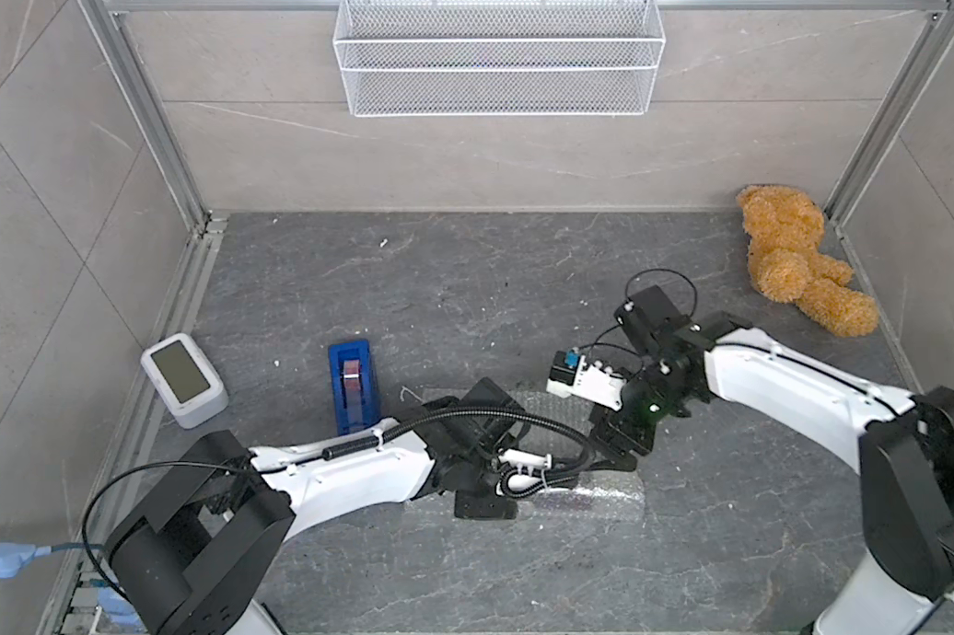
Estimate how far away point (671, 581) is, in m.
0.832
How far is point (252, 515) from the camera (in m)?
0.451
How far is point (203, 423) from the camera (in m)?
0.962
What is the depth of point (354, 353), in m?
0.965
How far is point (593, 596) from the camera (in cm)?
82.2
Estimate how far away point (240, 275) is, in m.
1.147
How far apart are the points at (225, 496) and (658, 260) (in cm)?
85.0
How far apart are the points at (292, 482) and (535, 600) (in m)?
0.454
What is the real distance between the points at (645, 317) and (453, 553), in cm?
39.3
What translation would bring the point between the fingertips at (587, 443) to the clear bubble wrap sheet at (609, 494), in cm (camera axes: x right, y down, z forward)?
2.3, 5.6, -3.3
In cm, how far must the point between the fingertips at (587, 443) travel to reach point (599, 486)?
5.7
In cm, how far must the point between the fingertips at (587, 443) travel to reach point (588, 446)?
7.8
